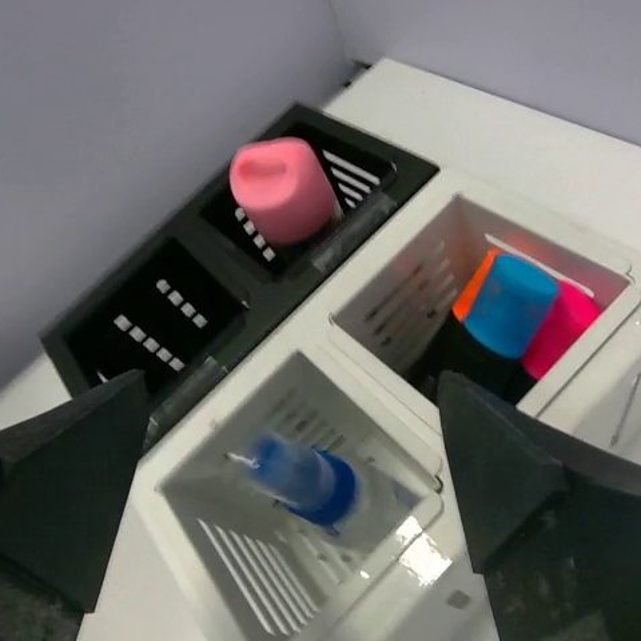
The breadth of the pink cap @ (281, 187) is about 4.0 cm.
